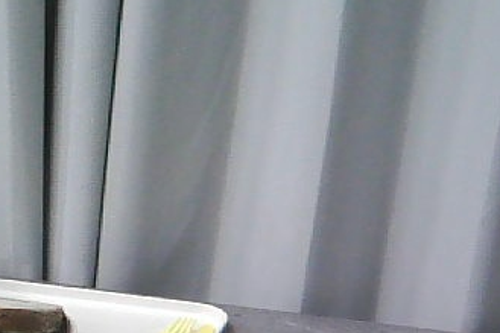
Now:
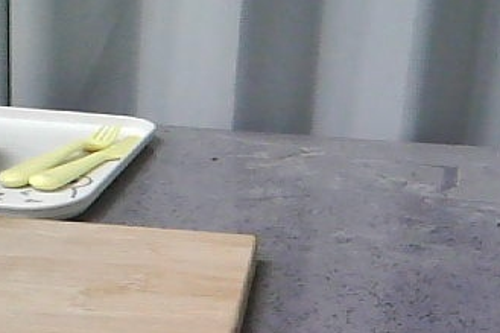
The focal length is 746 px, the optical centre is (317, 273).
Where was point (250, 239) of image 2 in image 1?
out of view
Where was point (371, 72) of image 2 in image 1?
[438, 265]
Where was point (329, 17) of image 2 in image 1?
[399, 213]
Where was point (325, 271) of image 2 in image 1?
out of view
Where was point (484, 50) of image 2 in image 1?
out of view
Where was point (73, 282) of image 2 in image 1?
out of view
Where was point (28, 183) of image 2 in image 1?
out of view
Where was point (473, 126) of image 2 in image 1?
out of view
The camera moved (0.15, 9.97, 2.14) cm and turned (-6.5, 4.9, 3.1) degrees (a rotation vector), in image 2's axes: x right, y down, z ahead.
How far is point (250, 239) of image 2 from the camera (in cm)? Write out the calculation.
Match in image 1: out of view, so can't triangulate
Estimated depth ≈ 42.2 cm
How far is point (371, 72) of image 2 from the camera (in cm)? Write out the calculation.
Match in image 1: (438, 265)
Lens distortion: small
With the camera's turn undone = (438, 265) rotated by (6.5, -4.9, -3.1) degrees = (371, 176)
Shift in y = 176 - 72 = 104 px
Pixels from centre = 176 - 273 = -97 px
Depth = (focal length · move down - pixels from centre · move ahead) / shift = (746 · 9.97 - (-97) · 2.14) / 104 = (7437.62 - (-207.58)) / 104 = 7645.2 / 104 = 73.5 cm
